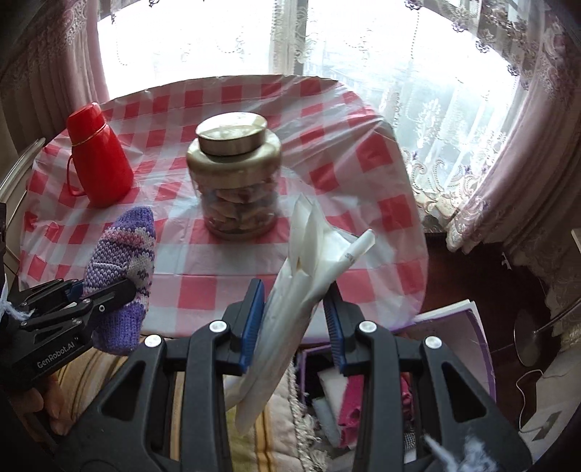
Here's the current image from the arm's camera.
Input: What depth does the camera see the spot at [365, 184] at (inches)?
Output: The spot at [365, 184] sits about 14.3 inches away.
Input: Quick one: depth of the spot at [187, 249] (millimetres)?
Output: 332 millimetres, roughly.
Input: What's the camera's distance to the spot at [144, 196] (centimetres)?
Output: The spot at [144, 196] sits about 40.8 centimetres away.
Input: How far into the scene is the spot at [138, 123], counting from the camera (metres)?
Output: Roughly 0.505 metres from the viewpoint.
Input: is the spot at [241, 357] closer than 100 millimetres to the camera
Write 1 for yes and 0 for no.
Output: 1
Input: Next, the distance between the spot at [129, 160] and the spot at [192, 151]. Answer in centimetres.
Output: Approximately 40.1 centimetres.
